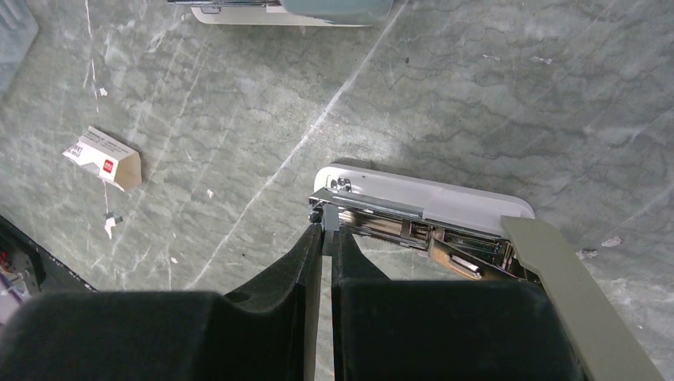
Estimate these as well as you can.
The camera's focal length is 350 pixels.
Is point 51,88 at a shallower depth than point 400,74? no
Which lies at the greater depth: point 423,54 or point 622,80? point 423,54
Identify the one closer to the camera: point 294,192 or point 629,134. point 629,134
How far off is point 77,281 from whoever took this picture? Give it in centimetres. roughly 40.5 cm
